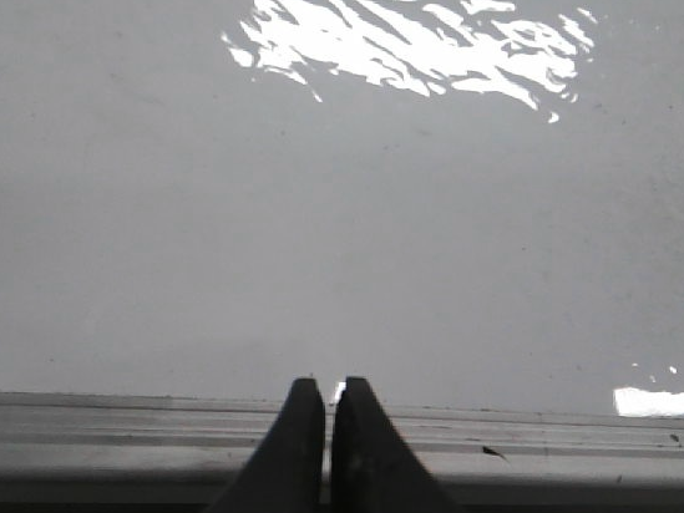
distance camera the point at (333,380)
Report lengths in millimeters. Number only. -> 188
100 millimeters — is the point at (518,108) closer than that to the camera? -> no
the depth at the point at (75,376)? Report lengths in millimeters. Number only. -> 173
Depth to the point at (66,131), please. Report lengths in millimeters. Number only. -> 184
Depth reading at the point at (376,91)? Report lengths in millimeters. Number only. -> 205
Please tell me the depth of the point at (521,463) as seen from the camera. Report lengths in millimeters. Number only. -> 181
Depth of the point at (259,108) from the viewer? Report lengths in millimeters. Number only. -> 196
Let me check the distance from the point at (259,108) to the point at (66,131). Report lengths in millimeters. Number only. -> 58
